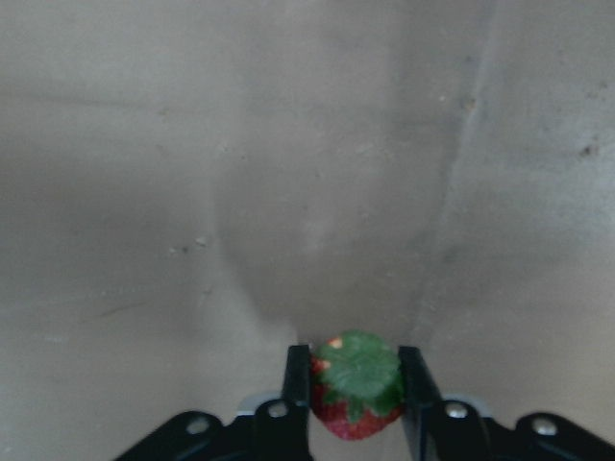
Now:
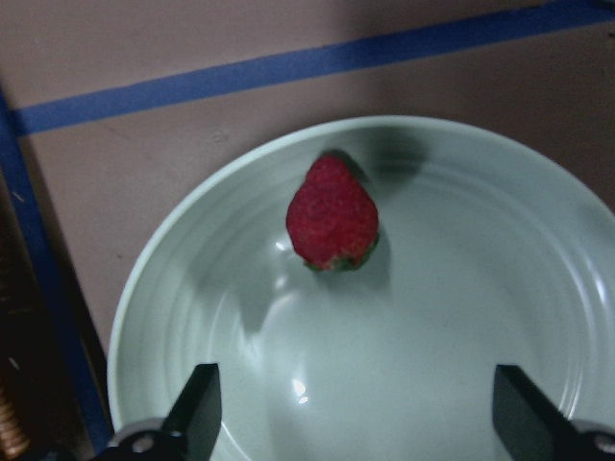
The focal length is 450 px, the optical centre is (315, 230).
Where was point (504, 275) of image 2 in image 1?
out of view
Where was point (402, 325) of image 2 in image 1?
out of view
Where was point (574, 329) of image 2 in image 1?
out of view
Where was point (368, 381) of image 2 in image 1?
out of view
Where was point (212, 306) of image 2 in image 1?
out of view
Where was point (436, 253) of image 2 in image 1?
out of view
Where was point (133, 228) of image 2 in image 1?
out of view
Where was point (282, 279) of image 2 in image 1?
out of view
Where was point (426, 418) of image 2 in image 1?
out of view
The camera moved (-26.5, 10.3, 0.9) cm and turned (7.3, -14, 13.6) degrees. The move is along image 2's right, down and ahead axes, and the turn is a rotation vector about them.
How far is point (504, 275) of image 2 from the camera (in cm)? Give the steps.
Same point in image 1: out of view, so can't triangulate
Depth ~ 16.8 cm
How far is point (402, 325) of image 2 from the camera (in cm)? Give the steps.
Same point in image 1: out of view, so can't triangulate
Depth ~ 17.5 cm
